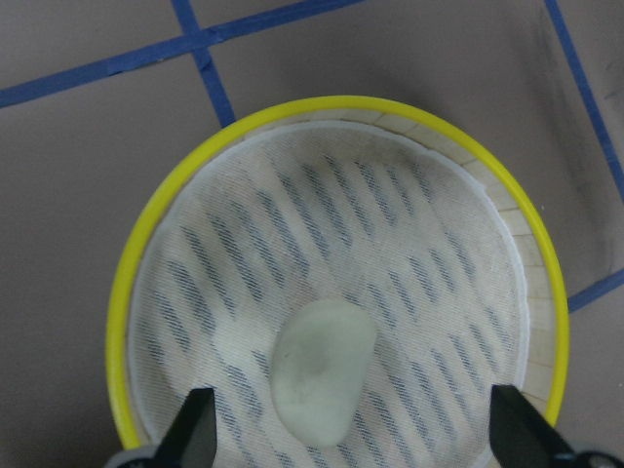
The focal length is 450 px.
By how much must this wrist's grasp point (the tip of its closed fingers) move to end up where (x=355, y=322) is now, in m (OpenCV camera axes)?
(0.009, -0.012, 0.076)

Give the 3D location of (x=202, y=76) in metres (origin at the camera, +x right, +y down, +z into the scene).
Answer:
(-0.064, -0.088, 0.254)

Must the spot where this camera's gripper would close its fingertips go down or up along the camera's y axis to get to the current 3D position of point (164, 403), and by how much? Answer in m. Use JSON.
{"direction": "down", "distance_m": 0.025}

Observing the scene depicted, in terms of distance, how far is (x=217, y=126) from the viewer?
0.832 ft

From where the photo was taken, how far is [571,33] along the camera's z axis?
31.6 cm

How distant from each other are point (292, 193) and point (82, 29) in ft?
0.467

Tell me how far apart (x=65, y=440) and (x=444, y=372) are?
20.3 cm

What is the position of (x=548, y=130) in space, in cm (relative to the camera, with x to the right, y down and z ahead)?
(15.8, -7.0, 30.7)

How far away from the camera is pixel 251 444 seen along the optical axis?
0.229m

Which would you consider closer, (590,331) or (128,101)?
(128,101)

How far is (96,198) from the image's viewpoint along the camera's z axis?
0.237 metres

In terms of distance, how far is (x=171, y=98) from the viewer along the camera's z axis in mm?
249

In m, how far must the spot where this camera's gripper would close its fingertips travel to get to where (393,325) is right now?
0.094

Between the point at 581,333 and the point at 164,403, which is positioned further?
the point at 581,333

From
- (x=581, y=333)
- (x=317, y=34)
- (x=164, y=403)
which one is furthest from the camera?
(x=581, y=333)

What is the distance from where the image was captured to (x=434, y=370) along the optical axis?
0.834 feet

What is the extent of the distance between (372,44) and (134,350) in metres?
0.222

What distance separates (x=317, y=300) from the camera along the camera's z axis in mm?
240

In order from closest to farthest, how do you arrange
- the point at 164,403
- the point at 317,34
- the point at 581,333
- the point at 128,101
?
1. the point at 164,403
2. the point at 128,101
3. the point at 317,34
4. the point at 581,333

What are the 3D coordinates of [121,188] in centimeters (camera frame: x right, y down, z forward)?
(-10.4, -2.4, 24.0)

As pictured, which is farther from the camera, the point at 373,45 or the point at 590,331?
the point at 590,331

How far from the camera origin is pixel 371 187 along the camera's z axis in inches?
9.90

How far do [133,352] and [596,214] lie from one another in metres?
0.306

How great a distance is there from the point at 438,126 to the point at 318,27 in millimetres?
101

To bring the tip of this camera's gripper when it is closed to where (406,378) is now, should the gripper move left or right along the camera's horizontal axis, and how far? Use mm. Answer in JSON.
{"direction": "right", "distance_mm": 38}

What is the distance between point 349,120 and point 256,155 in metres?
0.054

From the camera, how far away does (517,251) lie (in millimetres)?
259
